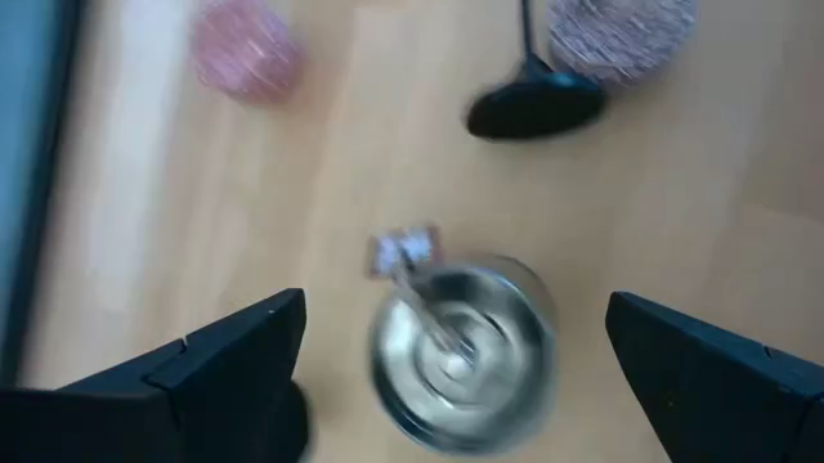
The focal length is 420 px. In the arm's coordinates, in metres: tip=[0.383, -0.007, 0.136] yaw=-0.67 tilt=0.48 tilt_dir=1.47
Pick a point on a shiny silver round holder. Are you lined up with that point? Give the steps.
Shiny silver round holder: at (460, 354)
Spot straight below the gripper: (481, 291)
Gap right in the image ~ -0.009 m
Gap up in the image ~ -0.025 m
Image right, in the arm's axes = (cos(yaw), sin(yaw)) = (cos(-0.67), sin(-0.67)) = (0.784, -0.621)
Image up, in the arm's axes = (-sin(yaw), cos(yaw)) = (0.621, 0.784)
Move = gap right * image right + gap up * image up = -0.009 * (0.784, -0.621) + (-0.025) * (0.621, 0.784) = (-0.023, -0.014) m
New position = tip + move = (0.383, -0.007) + (-0.023, -0.014) = (0.360, -0.021) m
Distance to move = sqrt((-0.023)**2 + (-0.014)**2) = 0.027 m
Lined up (within 0.02 m)? 0.027 >= 0.02, so no
